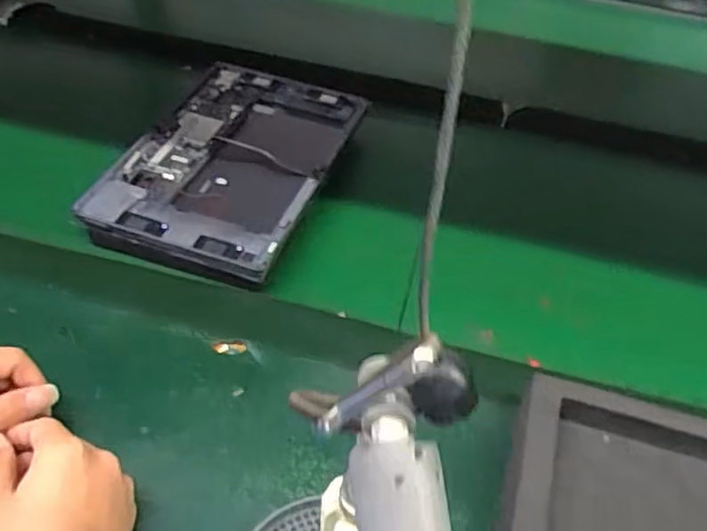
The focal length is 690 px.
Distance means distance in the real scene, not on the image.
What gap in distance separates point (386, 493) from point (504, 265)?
1.430ft

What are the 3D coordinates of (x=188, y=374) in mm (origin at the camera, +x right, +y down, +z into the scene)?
(-113, 75, 472)

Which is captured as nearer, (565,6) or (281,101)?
(281,101)

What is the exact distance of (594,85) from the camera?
85.7 centimetres

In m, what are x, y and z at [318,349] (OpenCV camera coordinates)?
(-0.025, 0.060, 0.493)

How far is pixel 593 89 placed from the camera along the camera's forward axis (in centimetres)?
85.9

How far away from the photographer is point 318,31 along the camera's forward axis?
0.94m

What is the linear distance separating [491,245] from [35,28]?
56.9 centimetres

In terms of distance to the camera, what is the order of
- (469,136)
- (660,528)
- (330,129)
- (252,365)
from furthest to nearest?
(469,136) > (330,129) > (252,365) > (660,528)

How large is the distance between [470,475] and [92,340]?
0.28 m

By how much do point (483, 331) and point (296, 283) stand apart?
14.8 cm

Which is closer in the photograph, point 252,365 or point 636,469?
point 636,469

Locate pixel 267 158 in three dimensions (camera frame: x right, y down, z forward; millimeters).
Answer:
(-76, -95, 608)

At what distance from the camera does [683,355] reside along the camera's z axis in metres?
0.52

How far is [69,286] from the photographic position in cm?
51.5

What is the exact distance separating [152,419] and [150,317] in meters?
0.09

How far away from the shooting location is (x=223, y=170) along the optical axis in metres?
0.59

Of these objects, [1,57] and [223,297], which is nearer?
[223,297]

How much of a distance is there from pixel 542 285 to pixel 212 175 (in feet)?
0.95

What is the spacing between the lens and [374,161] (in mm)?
720

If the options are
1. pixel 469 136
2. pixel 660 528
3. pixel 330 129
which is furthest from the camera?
pixel 469 136

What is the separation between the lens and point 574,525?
41.1cm

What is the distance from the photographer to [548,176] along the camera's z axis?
0.71 metres
